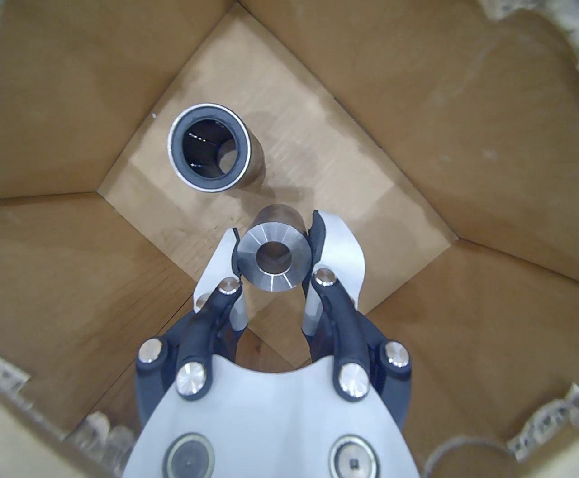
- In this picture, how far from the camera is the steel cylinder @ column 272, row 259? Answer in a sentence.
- The distance from the camera to the steel cylinder @ column 272, row 259 comes out to 10.4 centimeters.
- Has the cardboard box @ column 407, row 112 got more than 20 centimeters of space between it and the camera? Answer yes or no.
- No.
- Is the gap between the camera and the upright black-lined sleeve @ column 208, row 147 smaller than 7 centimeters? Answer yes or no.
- No.
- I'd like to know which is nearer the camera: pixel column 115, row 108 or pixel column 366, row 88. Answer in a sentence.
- Between pixel column 115, row 108 and pixel column 366, row 88, the one more in the foreground is pixel column 366, row 88.
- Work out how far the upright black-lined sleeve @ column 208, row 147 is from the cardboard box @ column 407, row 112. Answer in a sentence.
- The cardboard box @ column 407, row 112 lies at a distance from the upright black-lined sleeve @ column 208, row 147 of about 13.9 centimeters.
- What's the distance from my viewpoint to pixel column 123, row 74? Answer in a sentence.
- Along the camera's viewing axis, pixel column 123, row 74 is 14.3 centimeters out.
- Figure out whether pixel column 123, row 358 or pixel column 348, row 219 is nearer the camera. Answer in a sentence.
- Between pixel column 123, row 358 and pixel column 348, row 219, the nearer to the camera turns out to be pixel column 123, row 358.
